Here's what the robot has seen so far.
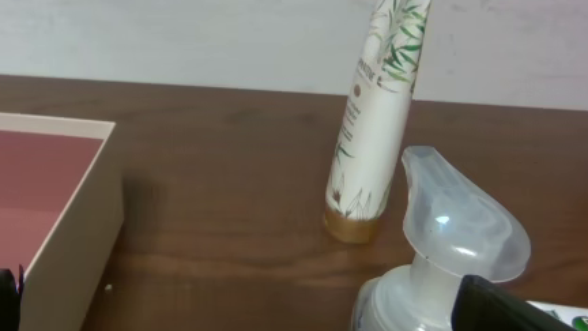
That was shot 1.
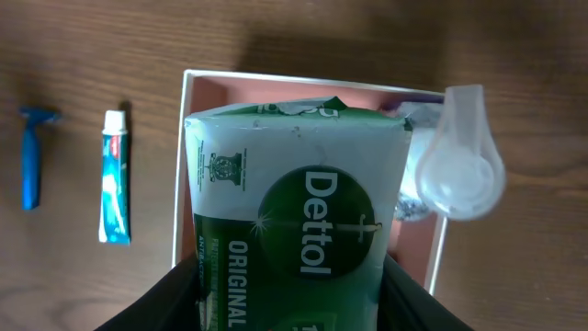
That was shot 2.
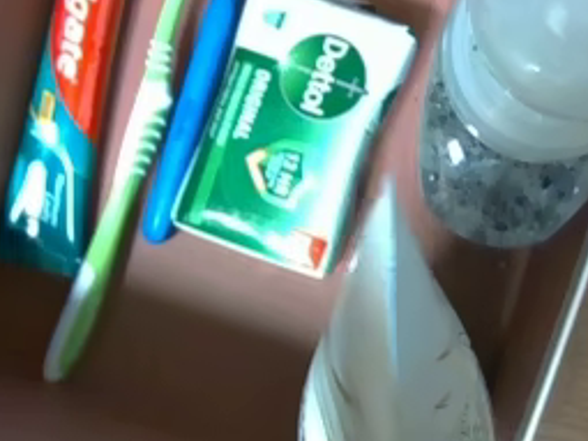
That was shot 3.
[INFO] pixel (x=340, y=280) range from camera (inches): 11
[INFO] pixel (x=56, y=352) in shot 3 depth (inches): 11
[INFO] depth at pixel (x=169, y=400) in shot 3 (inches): 11
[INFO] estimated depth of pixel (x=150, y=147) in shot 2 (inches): 12
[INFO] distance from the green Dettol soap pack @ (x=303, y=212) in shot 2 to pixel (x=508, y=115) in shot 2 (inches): 11
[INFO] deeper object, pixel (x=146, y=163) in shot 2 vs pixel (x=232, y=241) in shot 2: pixel (x=146, y=163) in shot 2
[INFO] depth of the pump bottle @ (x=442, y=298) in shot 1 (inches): 6
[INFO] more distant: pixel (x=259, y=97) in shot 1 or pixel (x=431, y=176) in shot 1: pixel (x=259, y=97) in shot 1
